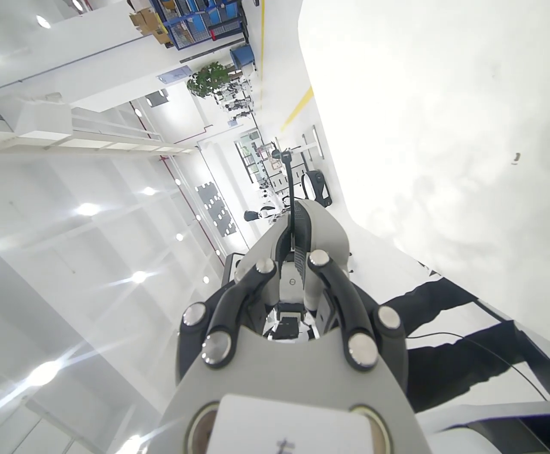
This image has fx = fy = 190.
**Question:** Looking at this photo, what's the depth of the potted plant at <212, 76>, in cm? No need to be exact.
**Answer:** 452 cm.

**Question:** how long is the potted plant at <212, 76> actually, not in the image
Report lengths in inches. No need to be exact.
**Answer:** 40 in.

